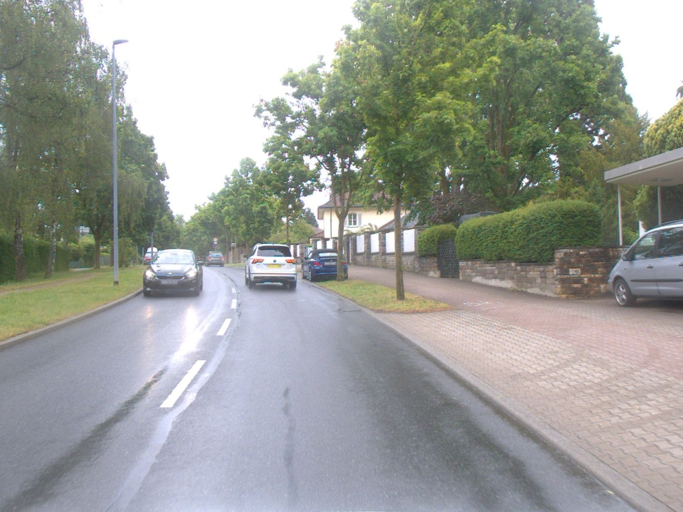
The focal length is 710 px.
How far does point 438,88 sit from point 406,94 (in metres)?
1.43

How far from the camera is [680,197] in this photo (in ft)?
64.6

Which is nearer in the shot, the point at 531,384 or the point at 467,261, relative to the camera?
the point at 531,384

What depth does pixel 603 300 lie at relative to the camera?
54.7 feet

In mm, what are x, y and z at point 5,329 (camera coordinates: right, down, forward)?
(-5806, 1208, 12201)

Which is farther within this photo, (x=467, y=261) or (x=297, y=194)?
(x=297, y=194)

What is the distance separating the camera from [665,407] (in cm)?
636

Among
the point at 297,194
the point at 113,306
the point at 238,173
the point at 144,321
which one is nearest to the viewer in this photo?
the point at 144,321

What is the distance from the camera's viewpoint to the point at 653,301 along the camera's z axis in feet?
52.0

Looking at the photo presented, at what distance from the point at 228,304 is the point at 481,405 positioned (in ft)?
42.1

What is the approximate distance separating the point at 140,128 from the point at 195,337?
41.2 meters

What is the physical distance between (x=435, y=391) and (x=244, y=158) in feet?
198

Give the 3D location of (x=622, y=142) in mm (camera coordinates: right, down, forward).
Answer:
(17561, -6800, 44455)

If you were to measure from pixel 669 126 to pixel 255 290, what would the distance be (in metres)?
14.3

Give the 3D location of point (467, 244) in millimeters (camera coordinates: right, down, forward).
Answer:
(4745, -416, 26621)

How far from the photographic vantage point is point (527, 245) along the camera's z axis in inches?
831

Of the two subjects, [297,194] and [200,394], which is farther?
[297,194]

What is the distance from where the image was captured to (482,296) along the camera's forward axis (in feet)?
61.6

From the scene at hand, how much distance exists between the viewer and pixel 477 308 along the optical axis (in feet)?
52.3

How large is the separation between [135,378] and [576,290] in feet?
45.5

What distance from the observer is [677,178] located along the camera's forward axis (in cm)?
1889

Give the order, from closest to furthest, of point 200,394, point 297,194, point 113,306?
point 200,394 < point 113,306 < point 297,194

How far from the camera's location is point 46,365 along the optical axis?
9.21 meters
